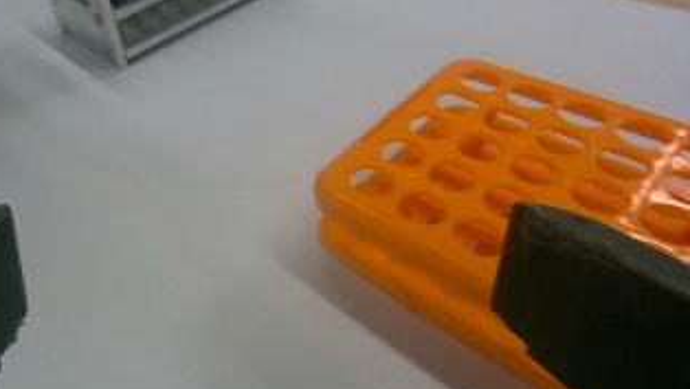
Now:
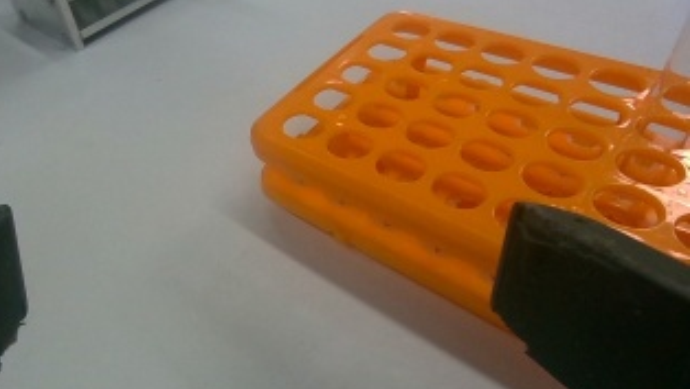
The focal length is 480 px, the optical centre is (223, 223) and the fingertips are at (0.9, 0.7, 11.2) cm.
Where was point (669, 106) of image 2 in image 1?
out of view
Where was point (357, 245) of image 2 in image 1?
[420, 309]
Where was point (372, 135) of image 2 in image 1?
[442, 197]
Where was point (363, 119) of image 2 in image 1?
[433, 178]
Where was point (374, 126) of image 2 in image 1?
[444, 187]
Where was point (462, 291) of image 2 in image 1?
[525, 366]
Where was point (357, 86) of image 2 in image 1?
[427, 141]
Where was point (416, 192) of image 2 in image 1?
[484, 264]
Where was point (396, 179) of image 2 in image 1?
[470, 249]
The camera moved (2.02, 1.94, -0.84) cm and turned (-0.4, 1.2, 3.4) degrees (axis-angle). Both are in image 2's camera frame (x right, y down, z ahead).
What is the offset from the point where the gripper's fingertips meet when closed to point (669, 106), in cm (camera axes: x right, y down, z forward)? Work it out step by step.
In image 1: out of view, so can't triangulate
Estimated depth ~ 17.2 cm
Right of the camera ~ 16.2 cm
Down from the camera ~ -4.3 cm
Offset = (right, down, depth) - fingertips = (16.2, -4.3, 17.2) - (0.9, 0.7, 11.2) = (15.3, -5.0, 6.0) cm
Between the fingers? no
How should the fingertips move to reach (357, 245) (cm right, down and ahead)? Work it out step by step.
In image 1: (420, 309)
Lens distortion: small
Without the rotation = (420, 309) rotated by (0.4, -1.2, -3.4) degrees = (413, 293)
Disparity in x = 413 - 357 = 56 px
Pixels from centre = 413 - 223 = 190 px
Depth = (focal length * move right - pixels from centre * move ahead) / disparity = (480 * 2.02 - 190 * (-0.84)) / 56 = (969.6 - (-159.6)) / 56 = 1129.2 / 56 = 20.2 cm
Right of the camera = (x - centre x) * depth / focal length = (357 - 223) * 20.2 / 480 = 5.6 cm
Down from the camera = (y - centre y) * depth / focal length = (245 - 223) * 20.2 / 480 = 0.9 cm
Offset = (right, down, depth) - fingertips = (5.6, 0.9, 20.2) - (0.9, 0.7, 11.2) = (4.7, 0.2, 9.0) cm
Between the fingers? no
